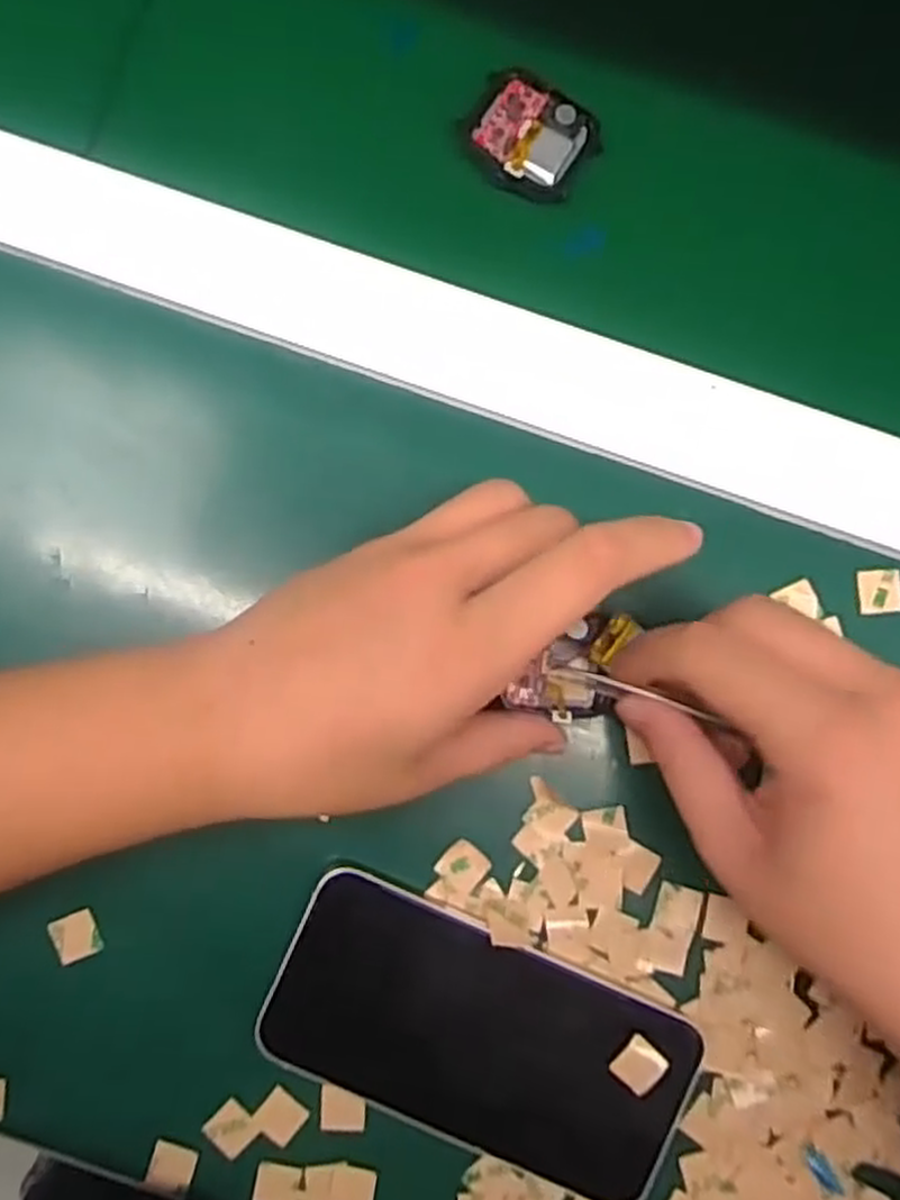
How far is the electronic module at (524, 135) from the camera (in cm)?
31.4
